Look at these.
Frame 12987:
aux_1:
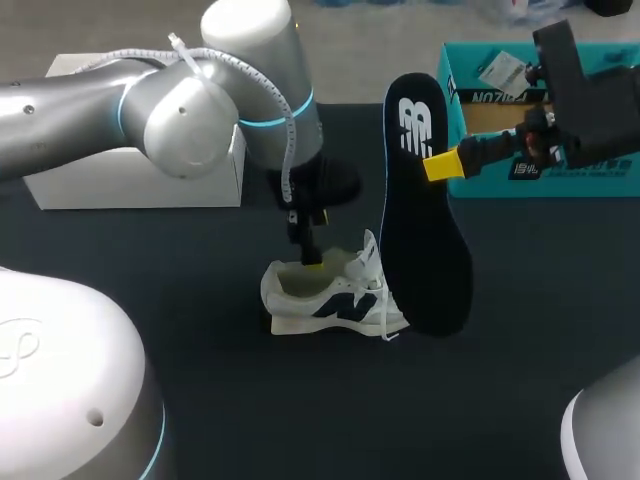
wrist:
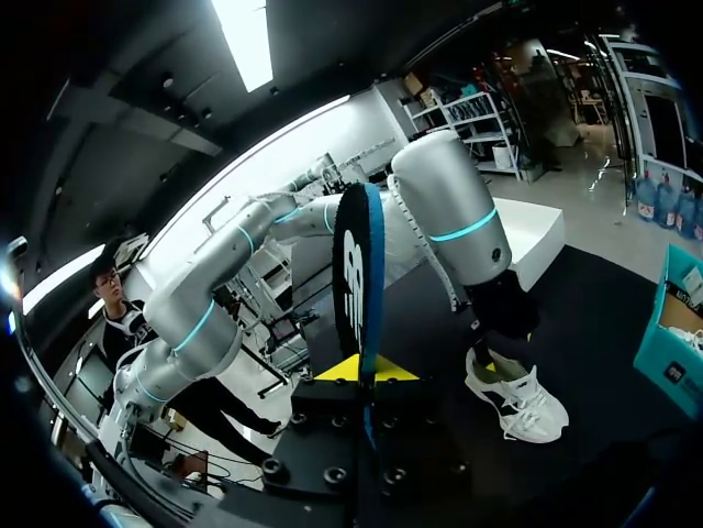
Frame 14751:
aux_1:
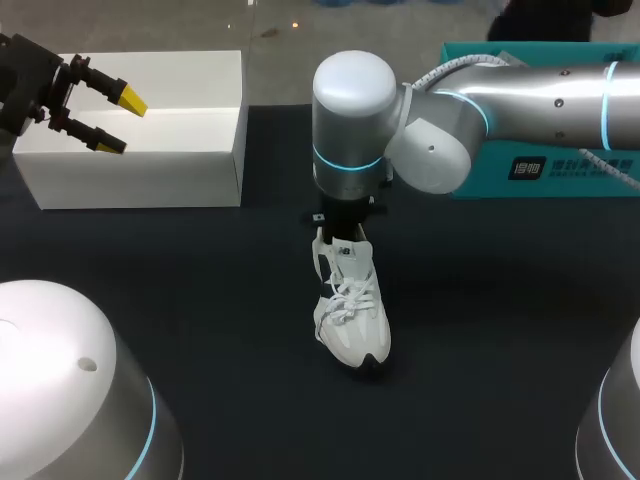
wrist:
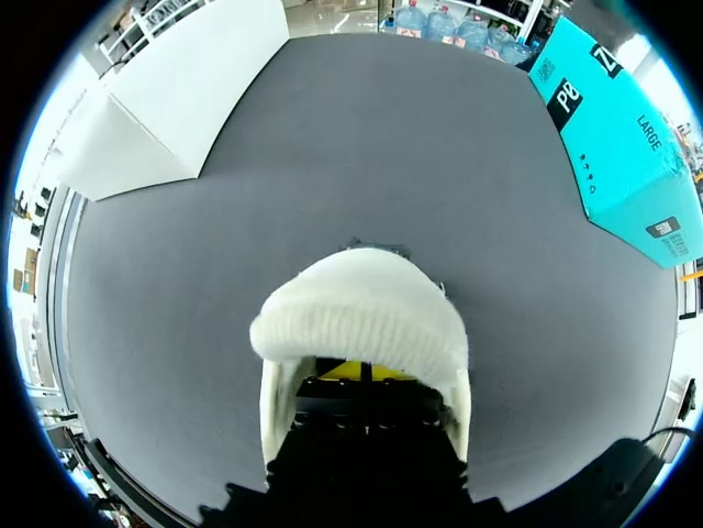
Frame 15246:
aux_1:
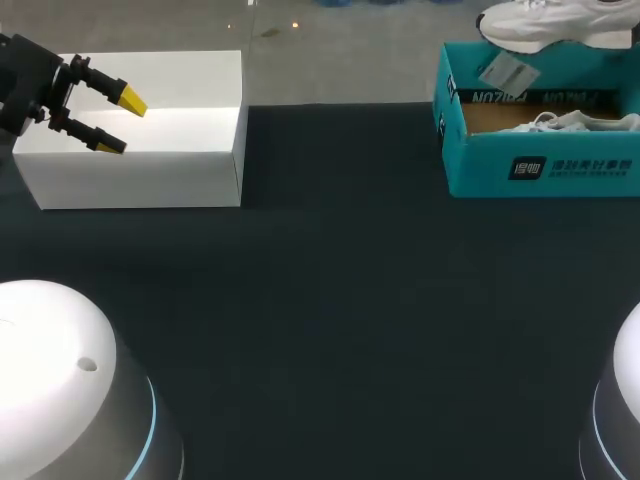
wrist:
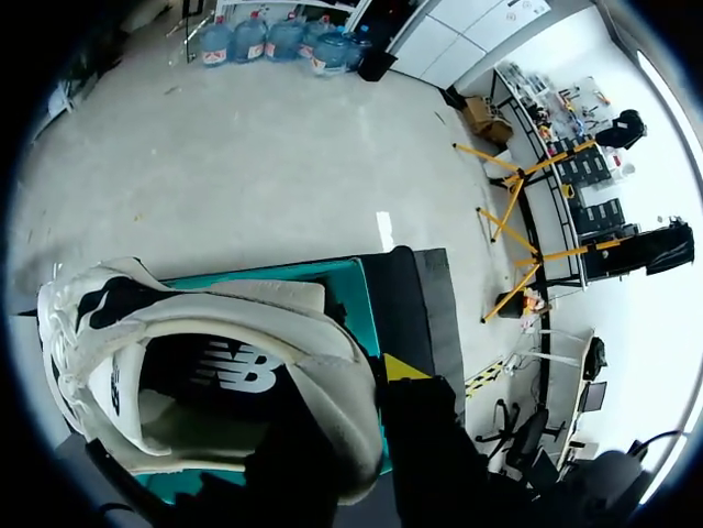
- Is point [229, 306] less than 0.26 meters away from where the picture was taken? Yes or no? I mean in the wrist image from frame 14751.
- yes
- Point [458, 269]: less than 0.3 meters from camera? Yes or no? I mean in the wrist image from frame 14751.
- yes
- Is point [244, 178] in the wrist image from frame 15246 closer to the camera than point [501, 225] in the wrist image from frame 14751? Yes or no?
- no
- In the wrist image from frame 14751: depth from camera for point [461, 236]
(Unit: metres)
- 0.16 meters
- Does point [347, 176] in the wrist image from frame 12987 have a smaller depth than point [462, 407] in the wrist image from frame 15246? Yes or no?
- no
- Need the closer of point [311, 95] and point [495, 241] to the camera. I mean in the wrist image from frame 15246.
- point [311, 95]
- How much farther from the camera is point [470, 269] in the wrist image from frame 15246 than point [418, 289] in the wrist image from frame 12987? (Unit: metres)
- 0.77 meters
